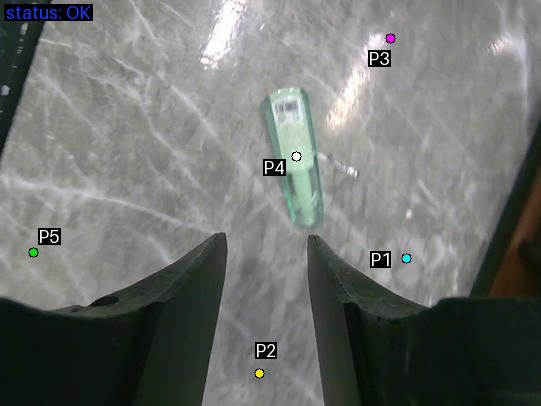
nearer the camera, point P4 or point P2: Point P4
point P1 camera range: 22.9 cm
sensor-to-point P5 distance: 22.3 cm
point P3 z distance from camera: 20.1 cm
